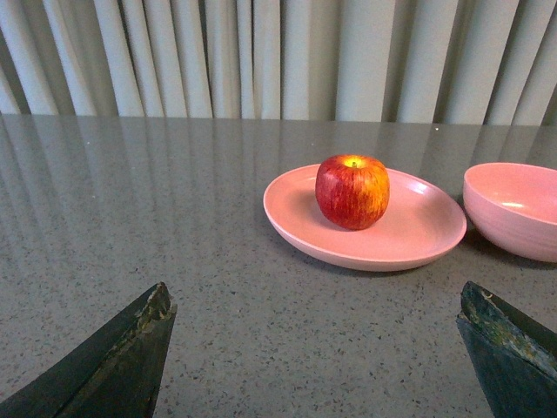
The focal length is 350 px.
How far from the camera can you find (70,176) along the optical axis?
1.488ft

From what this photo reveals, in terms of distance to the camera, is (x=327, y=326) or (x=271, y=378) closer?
(x=271, y=378)

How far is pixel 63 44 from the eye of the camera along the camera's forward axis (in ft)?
2.136

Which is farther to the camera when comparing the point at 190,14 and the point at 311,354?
the point at 190,14

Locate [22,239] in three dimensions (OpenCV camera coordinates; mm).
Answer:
(-241, 24, 324)

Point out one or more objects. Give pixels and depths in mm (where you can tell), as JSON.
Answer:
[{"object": "bowl", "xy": [513, 210]}, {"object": "apple", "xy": [352, 192], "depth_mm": 309}, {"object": "plate", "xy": [409, 236], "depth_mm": 333}]

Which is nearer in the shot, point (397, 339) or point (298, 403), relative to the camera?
point (298, 403)

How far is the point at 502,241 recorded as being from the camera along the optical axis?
0.295 metres

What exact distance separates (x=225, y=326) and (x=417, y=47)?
642 millimetres

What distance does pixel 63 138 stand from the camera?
590mm

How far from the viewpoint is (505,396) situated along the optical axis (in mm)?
81

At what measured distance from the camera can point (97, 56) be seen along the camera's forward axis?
2.230 feet

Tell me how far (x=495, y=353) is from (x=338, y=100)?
2.309 ft

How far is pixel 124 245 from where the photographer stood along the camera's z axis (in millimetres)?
320

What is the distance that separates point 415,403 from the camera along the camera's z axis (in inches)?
7.61

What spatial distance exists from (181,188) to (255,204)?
102 mm

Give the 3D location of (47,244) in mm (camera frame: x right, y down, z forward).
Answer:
(-214, 28, 319)

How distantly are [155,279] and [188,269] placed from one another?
0.089 feet
